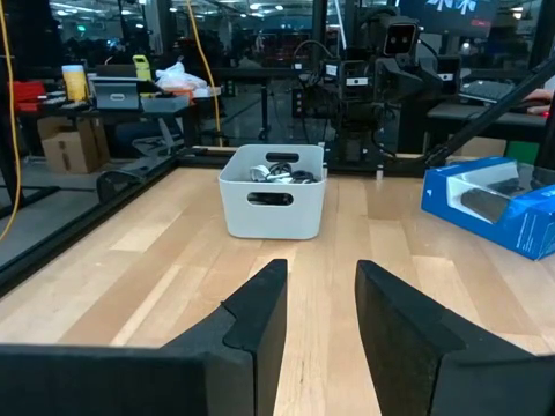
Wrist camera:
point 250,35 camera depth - 305 centimeters
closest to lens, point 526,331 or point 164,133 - point 526,331
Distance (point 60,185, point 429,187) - 306 centimeters
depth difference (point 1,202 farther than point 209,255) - 204 centimeters
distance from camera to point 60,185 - 294 centimeters
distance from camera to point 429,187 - 57 centimeters
